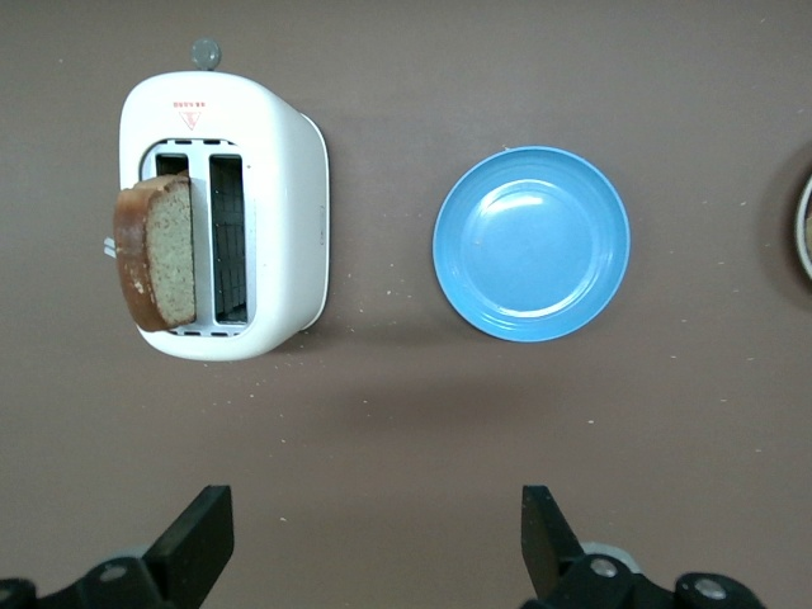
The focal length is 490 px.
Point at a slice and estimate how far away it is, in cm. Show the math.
Location: (154, 209)
Edge pixels: (150, 178), (158, 331)
Size in pixels = sqrt((158 - 150)**2 + (331 - 178)**2) = 153 px
Physical size ~ 10.3 cm
Depth = focal length * physical size / size in pixels = 490 * 10.3 / 153 = 33.0 cm
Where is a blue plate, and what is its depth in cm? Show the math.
Location: (530, 231)
Edge pixels: (461, 314), (601, 174)
Size in pixels = sqrt((601 - 461)**2 + (314 - 174)**2) = 198 px
Physical size ~ 19.8 cm
Depth = focal length * physical size / size in pixels = 490 * 19.8 / 198 = 49.0 cm
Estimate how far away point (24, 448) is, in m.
0.588
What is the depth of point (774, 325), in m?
0.529
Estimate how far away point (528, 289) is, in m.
0.526
